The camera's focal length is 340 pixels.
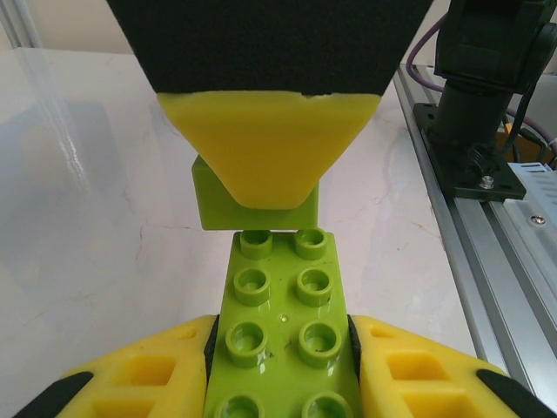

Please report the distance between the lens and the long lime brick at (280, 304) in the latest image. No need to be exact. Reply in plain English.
Roughly 3 inches.
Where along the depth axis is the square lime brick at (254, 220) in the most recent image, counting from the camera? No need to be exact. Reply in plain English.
The depth is 4 inches.
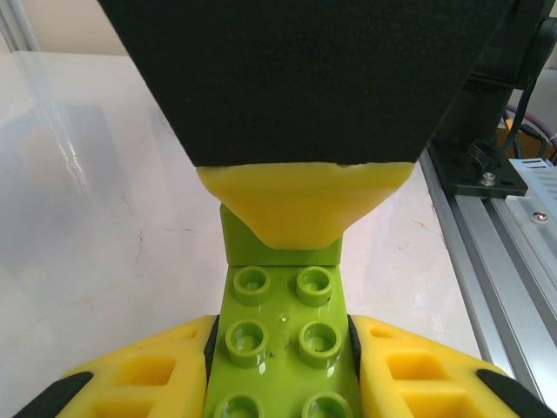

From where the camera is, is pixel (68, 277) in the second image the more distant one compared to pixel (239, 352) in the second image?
Yes
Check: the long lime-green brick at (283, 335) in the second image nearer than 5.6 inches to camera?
Yes
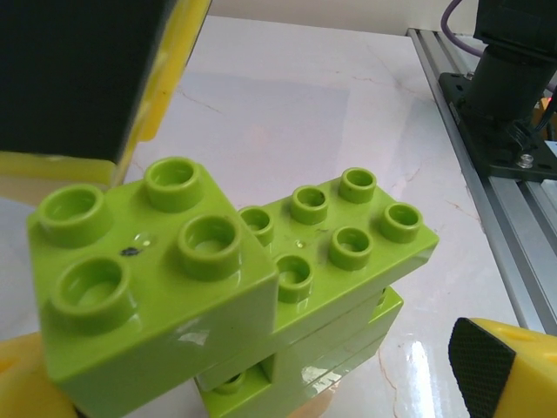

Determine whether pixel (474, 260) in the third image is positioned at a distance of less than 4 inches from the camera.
No
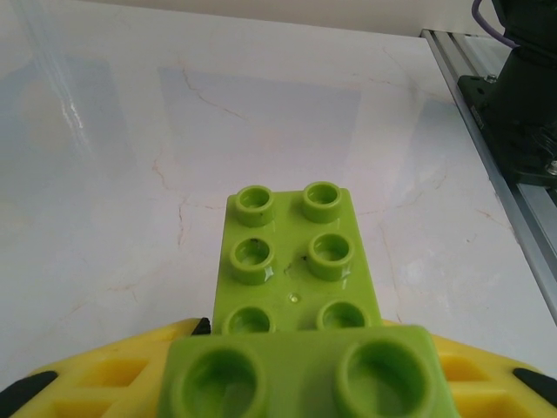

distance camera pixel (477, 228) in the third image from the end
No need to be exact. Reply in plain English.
10 inches from the camera.
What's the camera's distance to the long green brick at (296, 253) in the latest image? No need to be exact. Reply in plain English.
Depth: 3 inches.
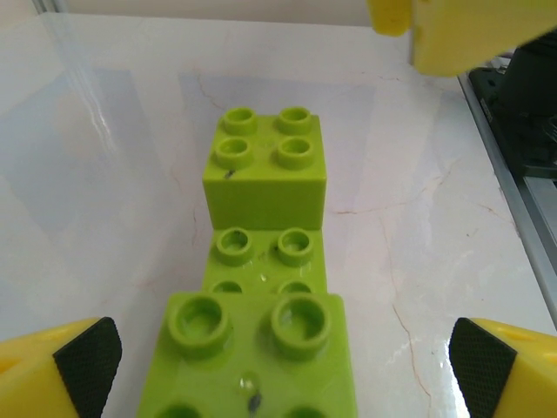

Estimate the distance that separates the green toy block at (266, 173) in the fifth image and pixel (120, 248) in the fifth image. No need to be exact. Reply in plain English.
Around 7 inches.
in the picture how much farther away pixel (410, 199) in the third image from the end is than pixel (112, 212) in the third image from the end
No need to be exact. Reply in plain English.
That's about 7 inches.
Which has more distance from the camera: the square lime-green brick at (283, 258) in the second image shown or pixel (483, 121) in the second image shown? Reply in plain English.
Probably pixel (483, 121) in the second image shown.
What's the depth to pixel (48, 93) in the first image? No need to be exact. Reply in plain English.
Roughly 19 inches.
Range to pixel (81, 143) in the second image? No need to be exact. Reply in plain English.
It's about 15 inches away.
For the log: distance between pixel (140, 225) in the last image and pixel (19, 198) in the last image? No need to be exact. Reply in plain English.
They're about 4 inches apart.
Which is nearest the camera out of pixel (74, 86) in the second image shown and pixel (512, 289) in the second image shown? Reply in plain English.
Should be pixel (512, 289) in the second image shown.
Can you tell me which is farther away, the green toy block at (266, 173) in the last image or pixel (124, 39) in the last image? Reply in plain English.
The more distant is pixel (124, 39) in the last image.
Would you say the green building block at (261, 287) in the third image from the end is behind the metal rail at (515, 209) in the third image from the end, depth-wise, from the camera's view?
No
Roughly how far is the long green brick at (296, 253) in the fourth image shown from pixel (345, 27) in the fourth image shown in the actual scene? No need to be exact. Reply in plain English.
I'd say 24 inches.
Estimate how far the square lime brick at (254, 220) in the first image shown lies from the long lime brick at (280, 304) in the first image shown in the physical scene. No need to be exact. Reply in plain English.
About 1 inch, straight-line.
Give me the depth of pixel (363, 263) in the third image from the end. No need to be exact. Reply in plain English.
Estimated at 3 inches.
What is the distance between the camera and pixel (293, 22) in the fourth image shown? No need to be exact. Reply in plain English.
Roughly 24 inches.
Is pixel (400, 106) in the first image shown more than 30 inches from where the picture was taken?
No
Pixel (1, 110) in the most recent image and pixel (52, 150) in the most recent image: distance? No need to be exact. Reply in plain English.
5 inches or so.
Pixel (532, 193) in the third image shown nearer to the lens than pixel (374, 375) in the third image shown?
No
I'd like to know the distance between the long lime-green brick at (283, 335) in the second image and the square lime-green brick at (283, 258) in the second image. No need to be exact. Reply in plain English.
About 1 inch.
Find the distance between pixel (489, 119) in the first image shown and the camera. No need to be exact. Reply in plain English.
Its depth is about 13 inches.
